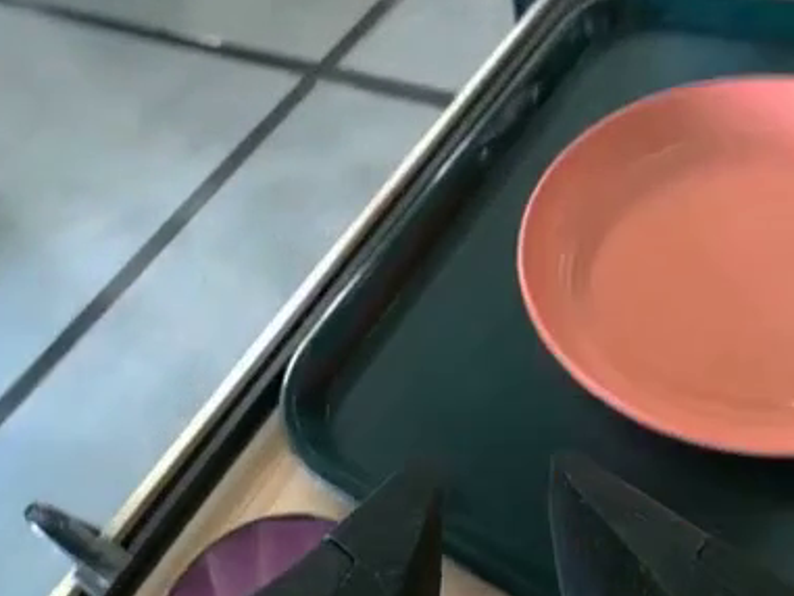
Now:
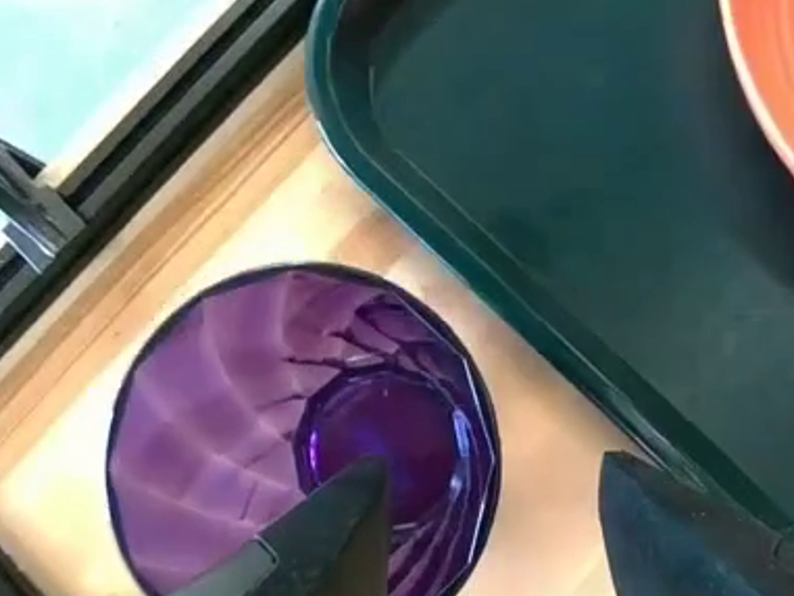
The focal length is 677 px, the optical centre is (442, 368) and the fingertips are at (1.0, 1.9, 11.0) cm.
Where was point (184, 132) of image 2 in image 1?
[198, 485]
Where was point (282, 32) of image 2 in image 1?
[260, 408]
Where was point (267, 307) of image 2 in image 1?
[249, 550]
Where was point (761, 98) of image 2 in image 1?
[576, 366]
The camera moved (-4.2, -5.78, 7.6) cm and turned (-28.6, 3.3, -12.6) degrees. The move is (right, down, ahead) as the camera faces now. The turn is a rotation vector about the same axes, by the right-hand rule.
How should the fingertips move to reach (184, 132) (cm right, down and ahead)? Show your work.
Same point in image 1: (198, 485)
Lens distortion: small
Without the rotation = (198, 485) rotated by (28.6, -3.3, 12.6) degrees = (154, 71)
Parallax in y = 71 − 132 = -61 px
Pixels from centre = 71 − 368 = -297 px
Depth = (focal length × move down − pixels from centre × move ahead) / parallax = (677 × (-5.78) − (-297) × 7.6) / (-61) = (-3913.06 − (-2257.2)) / (-61) = -1655.86 / (-61) = 27.1 cm
Right of the camera = (x − centre x) × depth / focal length = (184 − 442) × 27.1 / 677 = -10.3 cm
Down from the camera = (y − centre y) × depth / focal length = (132 − 368) × 27.1 / 677 = -9.4 cm
From the fingertips = (right, down, depth) − fingertips = (-10.3, -9.4, 27.1) − (1.0, 1.9, 11.0) = (-11.3, -11.3, 16.1) cm
Would closing now pinch that exact spot? no
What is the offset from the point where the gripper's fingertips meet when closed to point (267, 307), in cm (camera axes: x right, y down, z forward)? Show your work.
Same point in image 1: (249, 550)
Lens distortion: small
Without the rotation = (249, 550) rotated by (28.6, -3.3, 12.6) degrees = (206, 155)
Parallax in y = 155 − 307 = -152 px
Pixels from centre = 155 − 368 = -213 px
Depth = (focal length × move down − pixels from centre × move ahead) / parallax = (677 × (-5.78) − (-213) × 7.6) / (-152) = (-3913.06 − (-1618.8)) / (-152) = -2294.26 / (-152) = 15.1 cm
Right of the camera = (x − centre x) × depth / focal length = (267 − 442) × 15.1 / 677 = -3.9 cm
Down from the camera = (y − centre y) × depth / focal length = (307 − 368) × 15.1 / 677 = -1.4 cm
From the fingertips = (right, down, depth) − fingertips = (-3.9, -1.4, 15.1) − (1.0, 1.9, 11.0) = (-4.9, -3.3, 4.1) cm
Would closing now pinch that exact spot? no
